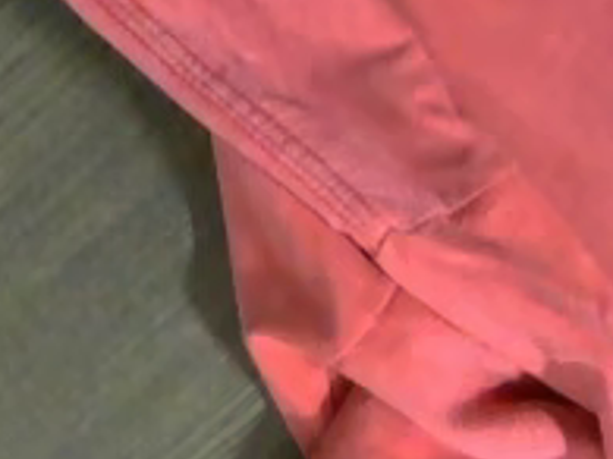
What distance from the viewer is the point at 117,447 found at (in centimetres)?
29.6

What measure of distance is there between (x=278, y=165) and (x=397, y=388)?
0.209 feet

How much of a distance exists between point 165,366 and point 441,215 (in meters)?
0.097

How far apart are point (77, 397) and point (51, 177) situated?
0.065m

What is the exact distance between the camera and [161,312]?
296mm

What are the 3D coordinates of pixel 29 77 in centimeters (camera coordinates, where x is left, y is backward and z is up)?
(8.1, -29.2, 4.5)

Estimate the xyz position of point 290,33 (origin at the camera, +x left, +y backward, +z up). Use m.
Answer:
(0.004, -0.245, 0.047)

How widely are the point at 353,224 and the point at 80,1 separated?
8.6 cm

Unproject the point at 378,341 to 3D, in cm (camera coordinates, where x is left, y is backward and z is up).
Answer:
(-1.7, -25.6, -2.7)

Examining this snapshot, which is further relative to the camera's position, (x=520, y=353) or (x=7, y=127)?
(x=7, y=127)

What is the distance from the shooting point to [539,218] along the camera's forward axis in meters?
0.256

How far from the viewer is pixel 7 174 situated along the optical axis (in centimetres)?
29.2

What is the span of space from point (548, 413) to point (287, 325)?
7.1 cm

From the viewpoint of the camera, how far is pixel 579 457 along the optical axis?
27.2cm

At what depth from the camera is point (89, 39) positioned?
29.3cm

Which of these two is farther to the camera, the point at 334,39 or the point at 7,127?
the point at 7,127

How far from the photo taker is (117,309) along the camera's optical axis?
0.968 ft

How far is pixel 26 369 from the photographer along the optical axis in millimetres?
294

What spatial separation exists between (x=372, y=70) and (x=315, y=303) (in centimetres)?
5.9

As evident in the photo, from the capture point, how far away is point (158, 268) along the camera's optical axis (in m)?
0.295
